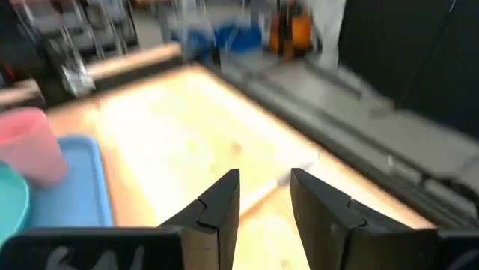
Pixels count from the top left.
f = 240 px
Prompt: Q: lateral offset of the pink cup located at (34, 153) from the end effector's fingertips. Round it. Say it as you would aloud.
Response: Thirty-two centimetres left.

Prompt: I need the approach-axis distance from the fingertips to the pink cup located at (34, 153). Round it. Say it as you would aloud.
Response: Twenty-three centimetres.

